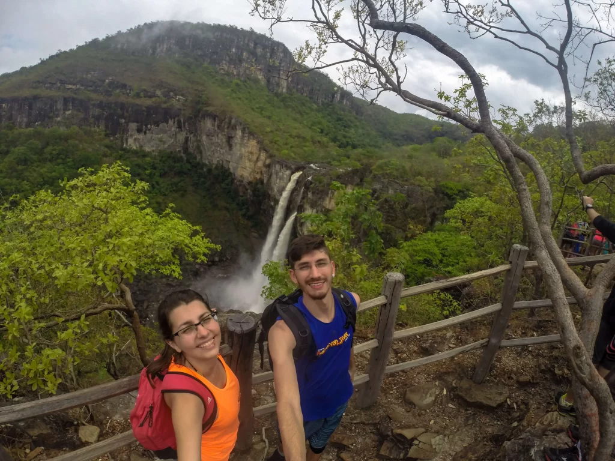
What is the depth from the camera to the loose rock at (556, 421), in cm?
280.5
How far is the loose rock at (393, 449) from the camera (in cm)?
308.2
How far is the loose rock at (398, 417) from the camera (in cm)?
336.9
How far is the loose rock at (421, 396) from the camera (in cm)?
358.2
